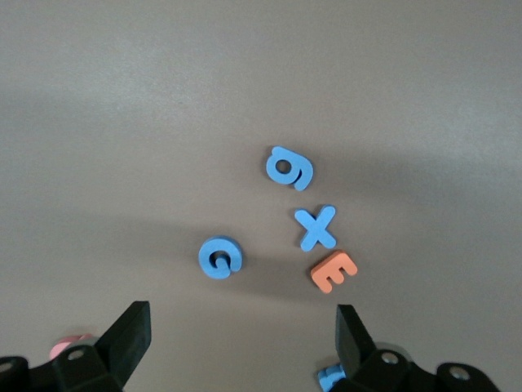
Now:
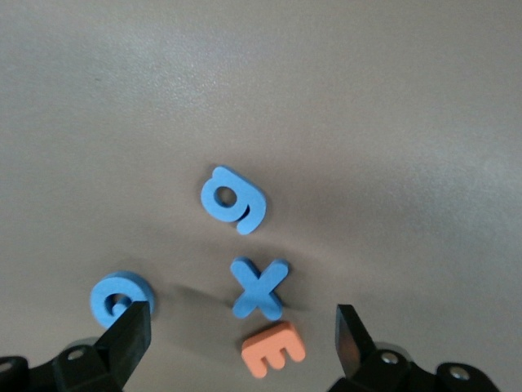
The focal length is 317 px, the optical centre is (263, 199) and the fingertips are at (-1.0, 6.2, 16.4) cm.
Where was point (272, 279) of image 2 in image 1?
[325, 219]
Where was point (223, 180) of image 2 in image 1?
[280, 155]
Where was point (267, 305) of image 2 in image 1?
[324, 238]
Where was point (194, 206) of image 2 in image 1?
[262, 177]
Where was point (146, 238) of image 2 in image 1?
[230, 207]
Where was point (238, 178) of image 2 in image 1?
[290, 152]
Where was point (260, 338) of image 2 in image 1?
[323, 264]
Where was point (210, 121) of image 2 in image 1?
[262, 117]
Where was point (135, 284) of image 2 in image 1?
[229, 241]
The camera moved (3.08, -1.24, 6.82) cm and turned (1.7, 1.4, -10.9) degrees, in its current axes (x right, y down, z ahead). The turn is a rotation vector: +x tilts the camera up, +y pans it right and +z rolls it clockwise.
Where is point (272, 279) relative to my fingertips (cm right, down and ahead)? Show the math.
Match in image 1: (325, 219)
Lens distortion: small
With the camera's turn undone = (325, 219) rotated by (-1.7, -1.4, 10.9) degrees = (311, 239)
Shift in y = 239 - 279 = -40 px
Pixels from centre = 239 - 199 = 40 px
Depth = (focal length * move down - pixels from centre * move ahead) / shift = (317 * (-1.24) - 40 * 6.82) / (-40) = (-393.08 - 272.8) / (-40) = -665.88 / (-40) = 16.6 cm
Right of the camera = (x - centre x) * depth / focal length = (272 - 263) * 16.6 / 317 = 0.5 cm
Down from the camera = (y - centre y) * depth / focal length = (279 - 199) * 16.6 / 317 = 4.2 cm
From the fingertips = (right, down, depth) - fingertips = (0.5, 4.2, 16.6) - (-1.0, 6.2, 16.4) = (1.5, -2.0, 0.2) cm
Between the fingers? no
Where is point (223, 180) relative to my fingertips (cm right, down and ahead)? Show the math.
Match in image 1: (280, 155)
Lens distortion: small
With the camera's turn undone = (280, 155) rotated by (-1.7, -1.4, 10.9) degrees = (279, 168)
Shift in x = 279 - 223 = 56 px
Pixels from centre = 279 - 263 = 16 px
Depth = (focal length * move right - pixels from centre * move ahead) / shift = (317 * 3.08 - 16 * 6.82) / 56 = (976.36 - 109.12) / 56 = 867.24 / 56 = 15.5 cm
Right of the camera = (x - centre x) * depth / focal length = (223 - 263) * 15.5 / 317 = -2.0 cm
Down from the camera = (y - centre y) * depth / focal length = (180 - 199) * 15.5 / 317 = -0.9 cm
From the fingertips = (right, down, depth) - fingertips = (-2.0, -0.9, 15.5) - (-1.0, 6.2, 16.4) = (-1.0, -7.1, -0.9) cm
Between the fingers? no
